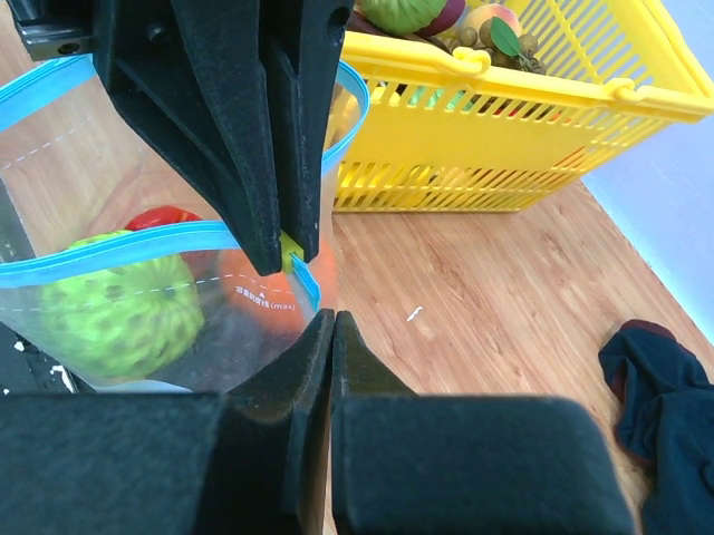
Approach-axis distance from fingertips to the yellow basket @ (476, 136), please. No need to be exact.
Around 25 cm
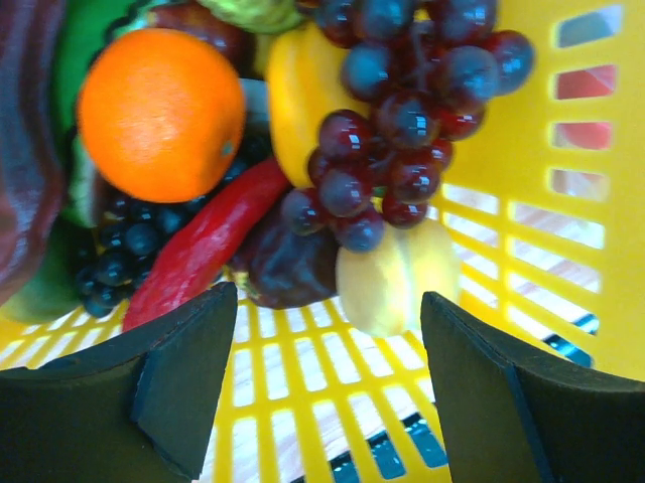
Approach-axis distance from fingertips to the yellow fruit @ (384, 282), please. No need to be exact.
Around 1 cm
